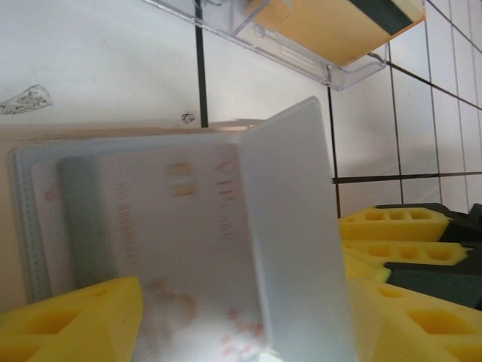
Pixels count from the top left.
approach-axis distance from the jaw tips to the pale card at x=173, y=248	18 millimeters
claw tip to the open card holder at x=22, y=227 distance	68 millimeters
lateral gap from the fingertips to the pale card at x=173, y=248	26 millimeters left
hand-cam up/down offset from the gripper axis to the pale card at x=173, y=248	2 millimeters up
